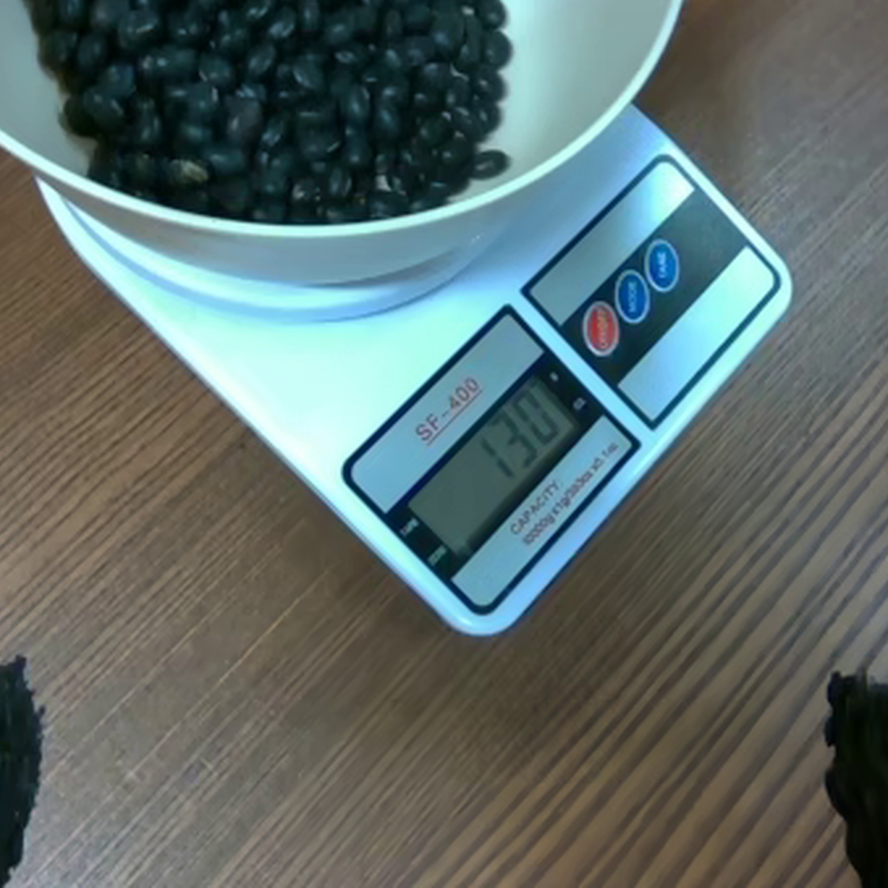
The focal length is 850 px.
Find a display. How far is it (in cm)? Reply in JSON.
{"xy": [522, 438], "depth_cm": 23.7}
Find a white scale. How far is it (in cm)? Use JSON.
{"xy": [478, 407], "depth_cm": 23.6}
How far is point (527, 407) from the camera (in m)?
0.239
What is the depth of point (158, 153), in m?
0.207
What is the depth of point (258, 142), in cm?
20.8
